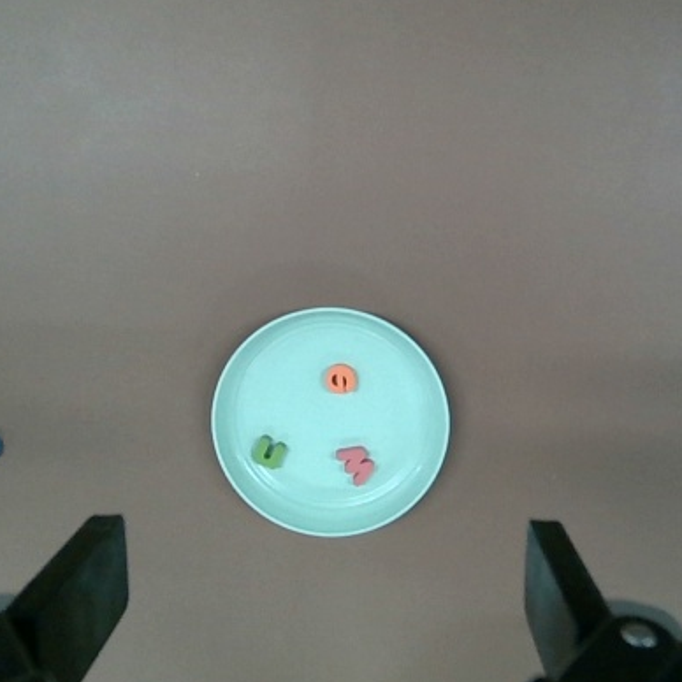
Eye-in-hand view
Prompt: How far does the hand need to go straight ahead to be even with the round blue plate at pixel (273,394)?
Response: I'd say 16.3 inches.

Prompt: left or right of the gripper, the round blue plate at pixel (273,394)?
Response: left

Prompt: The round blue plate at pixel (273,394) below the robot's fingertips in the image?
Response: No.

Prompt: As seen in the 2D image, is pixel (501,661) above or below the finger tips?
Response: In the 2D image, pixel (501,661) is below the finger tips.

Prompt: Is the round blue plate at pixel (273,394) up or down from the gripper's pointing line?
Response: Move the gripper down.

